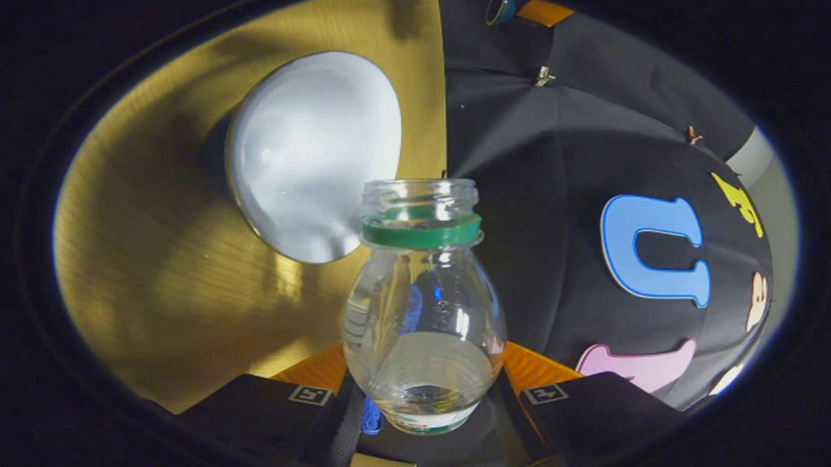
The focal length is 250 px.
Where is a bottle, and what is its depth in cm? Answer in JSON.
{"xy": [425, 332], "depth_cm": 8.0}
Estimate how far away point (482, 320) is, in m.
0.085
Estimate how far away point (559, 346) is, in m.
0.349
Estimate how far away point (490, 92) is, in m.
0.441
